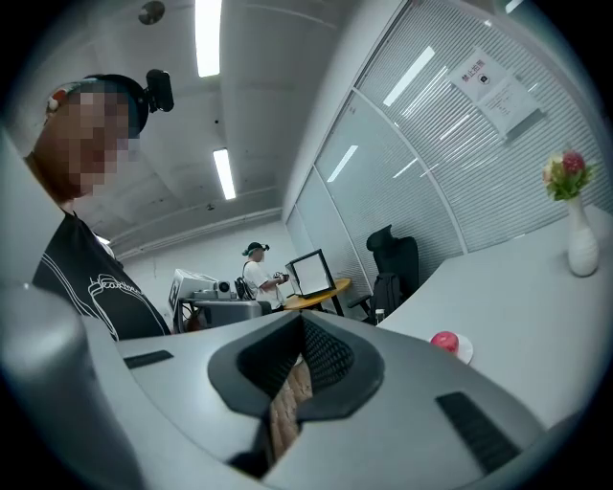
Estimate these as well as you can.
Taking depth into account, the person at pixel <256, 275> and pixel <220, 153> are 1.7 m apart.
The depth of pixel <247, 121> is 2.0 m.
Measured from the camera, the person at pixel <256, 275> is 1.6 m away.
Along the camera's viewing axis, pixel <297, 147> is 2.1 m out.
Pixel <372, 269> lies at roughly 1.5 m from the camera.
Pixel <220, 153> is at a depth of 1.6 m.
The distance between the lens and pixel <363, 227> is 1.5 m.
